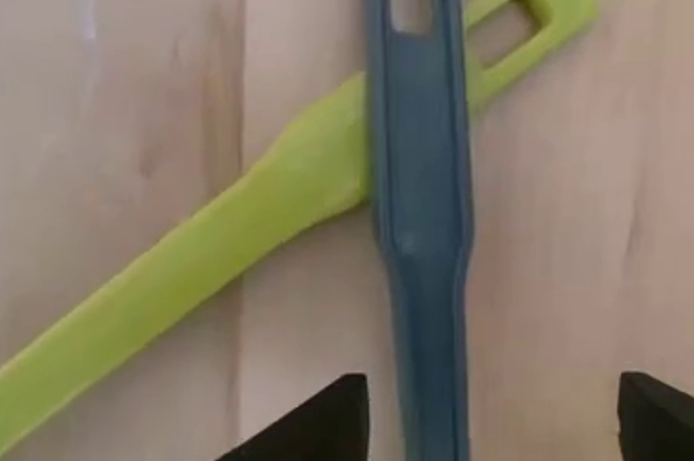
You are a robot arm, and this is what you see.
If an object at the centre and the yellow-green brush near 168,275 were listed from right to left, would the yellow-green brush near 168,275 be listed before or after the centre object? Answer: after
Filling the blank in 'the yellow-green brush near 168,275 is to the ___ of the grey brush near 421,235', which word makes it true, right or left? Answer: left
